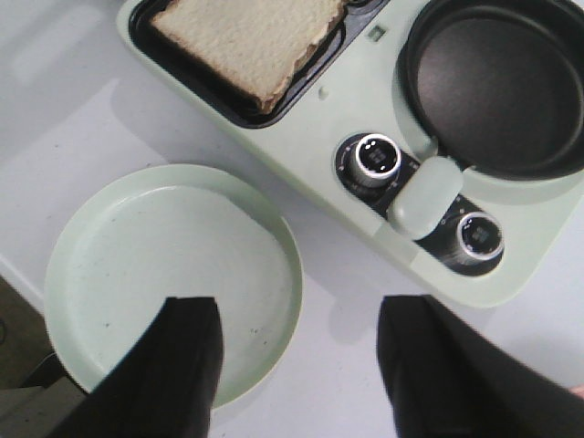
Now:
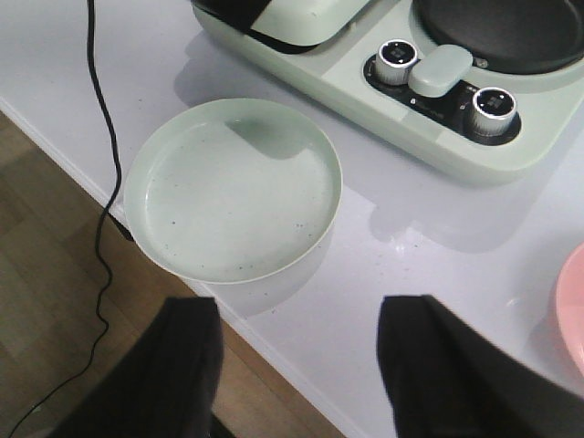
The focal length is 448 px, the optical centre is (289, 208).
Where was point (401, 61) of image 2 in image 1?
[381, 168]
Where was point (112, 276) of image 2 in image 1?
hidden
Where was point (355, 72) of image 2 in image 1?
[325, 163]
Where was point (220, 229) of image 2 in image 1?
hidden
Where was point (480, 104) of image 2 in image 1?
[464, 236]
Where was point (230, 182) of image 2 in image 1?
[174, 272]
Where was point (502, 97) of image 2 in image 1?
[489, 228]
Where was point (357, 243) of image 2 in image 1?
[315, 351]
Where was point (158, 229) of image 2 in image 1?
[89, 334]
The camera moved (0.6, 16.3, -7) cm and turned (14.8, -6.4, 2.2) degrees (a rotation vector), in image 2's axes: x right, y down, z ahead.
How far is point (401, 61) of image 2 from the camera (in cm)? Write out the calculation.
Same point in image 1: (381, 168)
Lens distortion: small
With the camera's turn undone = (381, 168) rotated by (-14.8, 6.4, -2.2) degrees = (437, 281)
Disparity in y = 281 - 61 = 220 px
Pixels from centre = 281 - 208 = 73 px
Depth = (focal length * move down - pixels from centre * move ahead) / disparity = (448 * 16.3 - 73 * (-7)) / 220 = (7302.4 - (-511)) / 220 = 7813.4 / 220 = 35.5 cm
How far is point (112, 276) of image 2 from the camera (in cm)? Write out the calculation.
Same point in image 1: hidden, so can't triangulate
Depth ~ 122.8 cm
